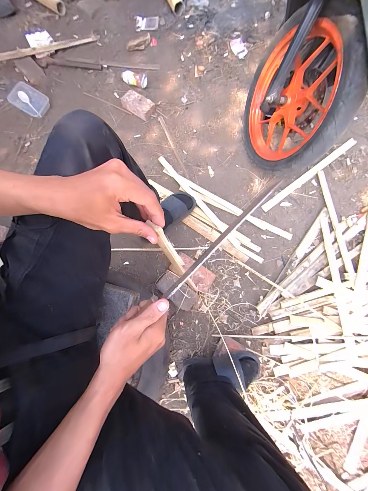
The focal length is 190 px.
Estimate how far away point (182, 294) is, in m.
0.703
